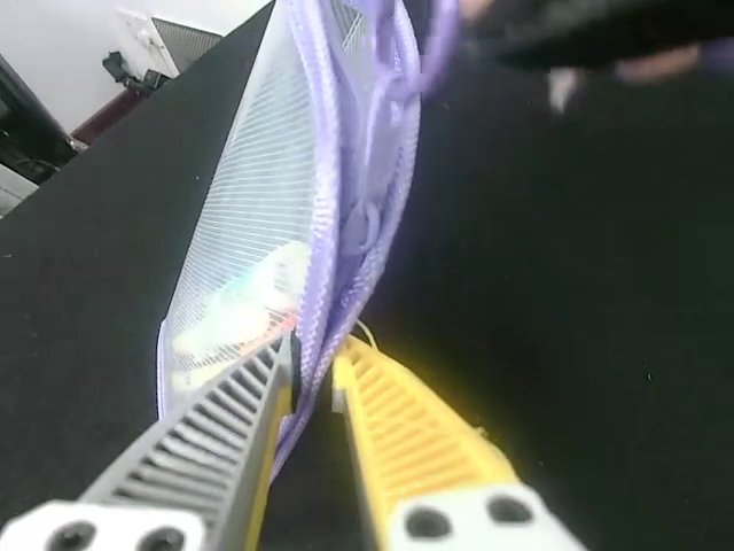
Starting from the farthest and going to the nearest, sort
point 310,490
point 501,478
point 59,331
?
point 59,331
point 310,490
point 501,478

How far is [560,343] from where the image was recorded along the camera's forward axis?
0.815 ft

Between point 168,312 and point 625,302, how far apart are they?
0.250m

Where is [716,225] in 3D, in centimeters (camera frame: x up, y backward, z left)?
(2.2, -26.4, -18.3)

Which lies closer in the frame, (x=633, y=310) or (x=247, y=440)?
(x=247, y=440)

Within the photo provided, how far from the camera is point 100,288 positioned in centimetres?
34.0

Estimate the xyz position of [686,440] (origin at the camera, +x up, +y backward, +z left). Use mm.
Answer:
(-70, -212, -134)

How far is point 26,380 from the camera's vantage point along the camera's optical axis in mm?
313

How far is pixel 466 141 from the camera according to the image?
1.115 ft

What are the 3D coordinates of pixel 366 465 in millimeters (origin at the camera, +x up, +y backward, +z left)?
(-33, -89, -2)

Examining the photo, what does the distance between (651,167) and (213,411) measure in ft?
0.946

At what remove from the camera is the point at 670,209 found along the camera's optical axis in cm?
27.6

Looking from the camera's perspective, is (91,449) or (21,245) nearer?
(91,449)

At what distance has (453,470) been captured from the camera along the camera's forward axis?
0.283 feet

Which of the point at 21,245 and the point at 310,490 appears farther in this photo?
the point at 21,245

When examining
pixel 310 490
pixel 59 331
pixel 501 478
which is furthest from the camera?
pixel 59 331

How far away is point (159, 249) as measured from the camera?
346 millimetres

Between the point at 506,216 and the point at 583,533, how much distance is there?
0.164 meters

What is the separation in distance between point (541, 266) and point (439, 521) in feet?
0.726

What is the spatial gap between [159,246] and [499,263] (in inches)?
8.61

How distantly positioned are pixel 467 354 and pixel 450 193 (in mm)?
107

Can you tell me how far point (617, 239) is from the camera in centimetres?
27.4

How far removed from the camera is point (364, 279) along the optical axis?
12.9 centimetres
